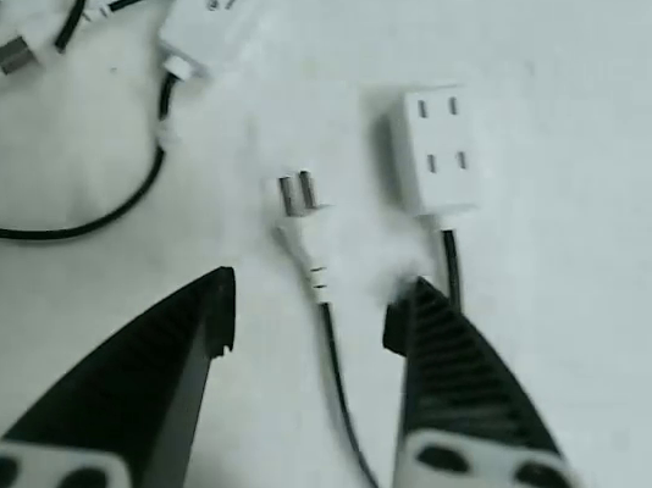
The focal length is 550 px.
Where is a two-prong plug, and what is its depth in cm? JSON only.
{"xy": [305, 222], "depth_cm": 23.3}
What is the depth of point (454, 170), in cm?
21.8
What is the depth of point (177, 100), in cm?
24.2
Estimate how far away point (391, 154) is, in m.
0.237
